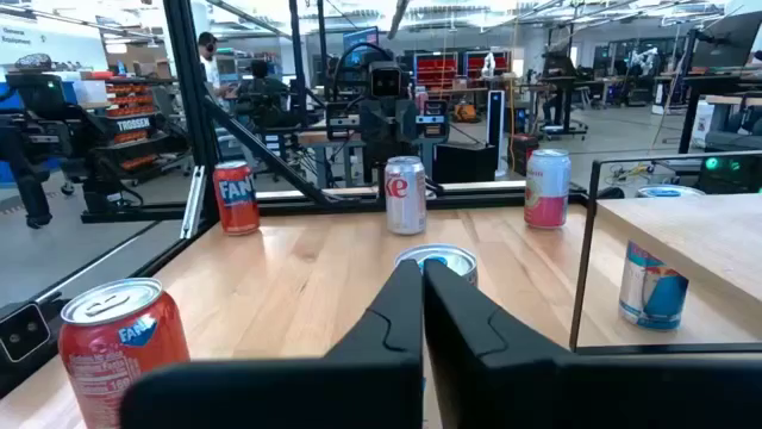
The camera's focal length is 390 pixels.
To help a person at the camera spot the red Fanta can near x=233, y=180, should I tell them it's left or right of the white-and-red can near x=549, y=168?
left
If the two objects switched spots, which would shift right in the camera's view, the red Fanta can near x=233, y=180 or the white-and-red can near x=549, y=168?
the red Fanta can
